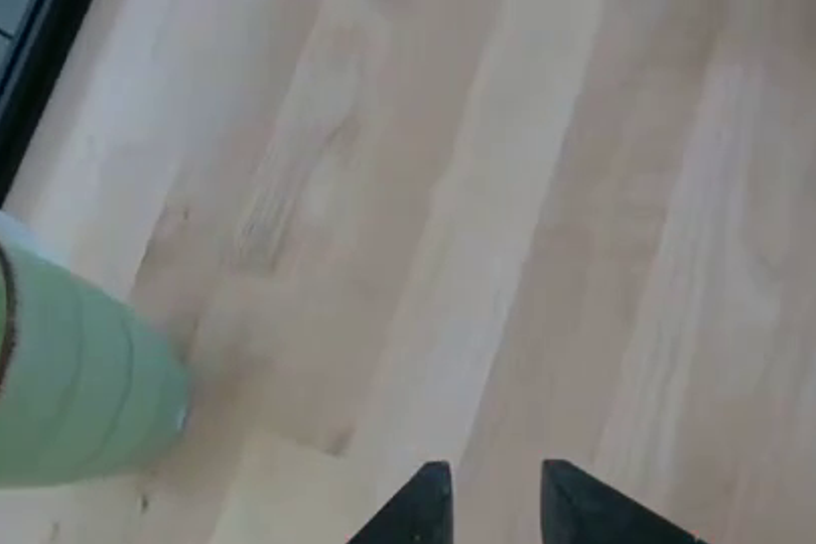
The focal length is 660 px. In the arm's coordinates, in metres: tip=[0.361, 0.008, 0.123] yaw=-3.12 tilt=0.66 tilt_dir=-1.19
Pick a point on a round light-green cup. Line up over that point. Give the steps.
Round light-green cup: pixel (3, 381)
Where the gripper would land: (560, 514)
Offset right in the image ≈ -0.153 m
Offset up in the image ≈ 0.036 m
Image right, in the arm's axes = (cos(yaw), sin(yaw)) = (cos(-3.12), sin(-3.12)) = (-1.000, -0.022)
Image up, in the arm's axes = (-sin(yaw), cos(yaw)) = (0.022, -1.000)
Move = offset right × image right + offset up × image up = -0.153 × (-1.000, -0.022) + 0.036 × (0.022, -1.000) = (0.154, -0.033) m
Target = tip + move = (0.361, 0.008) + (0.154, -0.033) = (0.515, -0.025) m
Length of the move = √(0.154² + (-0.033)²) = 0.157 m
Lined up before the move (within 0.02 m)? 0.157 ≥ 0.02, so no
